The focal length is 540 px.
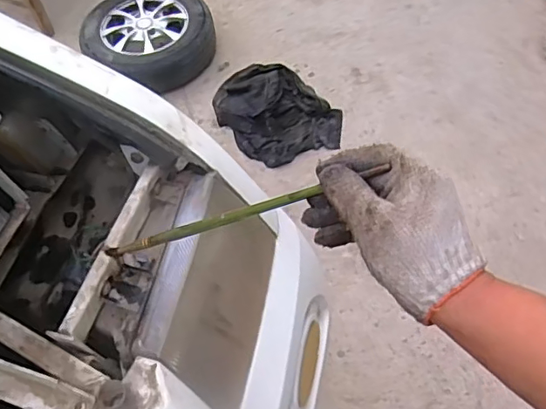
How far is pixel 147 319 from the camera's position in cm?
56.6

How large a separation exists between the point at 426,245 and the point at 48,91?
46.9cm

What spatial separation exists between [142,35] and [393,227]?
1.88 m

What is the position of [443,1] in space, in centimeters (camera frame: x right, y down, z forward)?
(67.8, -80.8, 219.8)

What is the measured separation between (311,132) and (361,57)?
1.537 ft

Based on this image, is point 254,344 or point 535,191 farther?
point 535,191

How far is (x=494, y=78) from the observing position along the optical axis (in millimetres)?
2043

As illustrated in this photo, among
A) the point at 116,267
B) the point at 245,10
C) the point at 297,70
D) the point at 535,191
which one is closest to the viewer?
the point at 116,267

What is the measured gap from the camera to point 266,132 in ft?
5.85

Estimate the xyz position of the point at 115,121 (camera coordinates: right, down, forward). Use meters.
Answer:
(-0.183, -0.096, 0.631)

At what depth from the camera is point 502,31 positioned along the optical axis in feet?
6.89

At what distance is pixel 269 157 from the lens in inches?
69.24

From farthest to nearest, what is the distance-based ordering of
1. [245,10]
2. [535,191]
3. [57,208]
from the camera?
[245,10], [535,191], [57,208]

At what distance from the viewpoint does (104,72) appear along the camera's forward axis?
0.66 m

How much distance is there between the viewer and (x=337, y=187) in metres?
0.39

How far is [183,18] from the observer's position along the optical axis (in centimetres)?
208.6

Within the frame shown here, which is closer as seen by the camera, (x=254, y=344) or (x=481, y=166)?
(x=254, y=344)

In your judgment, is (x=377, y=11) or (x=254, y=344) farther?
(x=377, y=11)

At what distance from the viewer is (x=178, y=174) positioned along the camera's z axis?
672mm

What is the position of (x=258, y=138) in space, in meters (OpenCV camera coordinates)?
(-0.047, -0.215, 1.775)

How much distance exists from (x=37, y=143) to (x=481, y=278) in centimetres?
57.2

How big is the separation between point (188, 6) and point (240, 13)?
0.25 meters

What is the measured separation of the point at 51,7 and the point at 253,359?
7.445 ft
